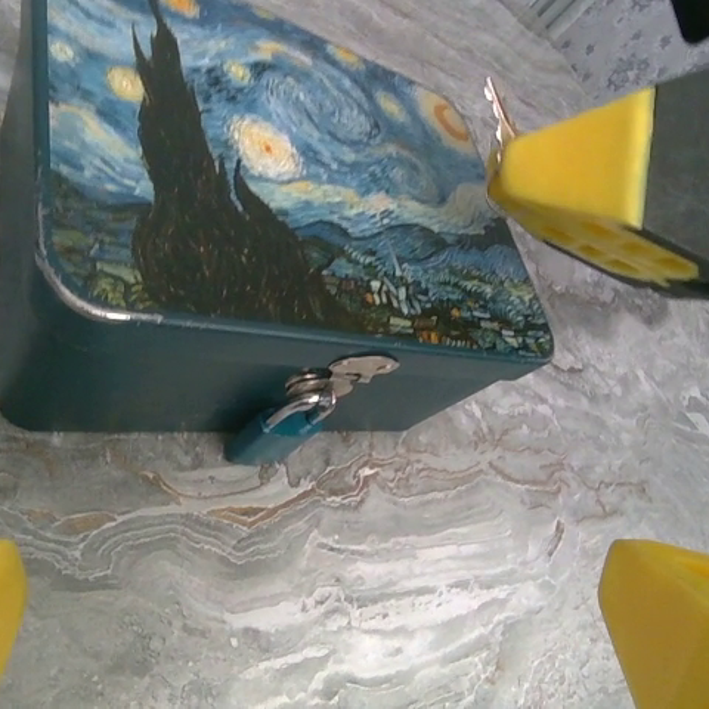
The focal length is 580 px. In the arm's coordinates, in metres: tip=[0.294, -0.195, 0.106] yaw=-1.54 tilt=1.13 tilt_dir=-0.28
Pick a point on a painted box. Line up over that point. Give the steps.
Painted box: pixel (241, 207)
Spot straight below the gripper: (128, 640)
Offset right in the picture ≈ -0.011 m, after correcting for the viewing angle (in raw pixels, the point is right of the landing spot)
Offset up in the picture ≈ 0.091 m
Picture right, in the arm's axes = (cos(yaw), sin(yaw)) = (cos(-1.54), sin(-1.54)) = (0.031, -1.000)
Picture up, in the arm's axes = (-sin(yaw), cos(yaw)) = (1.000, 0.031)
Move = offset right * picture right + offset up * picture up = -0.011 * (0.031, -1.000) + 0.091 * (1.000, 0.031) = (0.091, 0.014) m
Goal = tip + move = (0.294, -0.195) + (0.091, 0.014) = (0.385, -0.181) m
Distance to move = sqrt(0.091^2 + 0.014^2) = 0.092 m
Lined up to begin with (within 0.02 m)? 0.092 >= 0.02, so no
